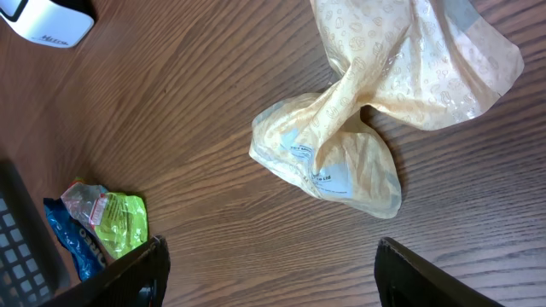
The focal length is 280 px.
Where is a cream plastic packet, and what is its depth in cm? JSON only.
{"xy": [425, 64], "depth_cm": 16.3}
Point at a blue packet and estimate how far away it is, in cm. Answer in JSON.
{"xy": [77, 240], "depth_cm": 50.1}
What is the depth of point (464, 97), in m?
0.162
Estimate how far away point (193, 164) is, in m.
0.339
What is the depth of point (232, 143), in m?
0.300
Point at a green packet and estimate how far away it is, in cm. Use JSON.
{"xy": [118, 221], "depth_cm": 41.7}
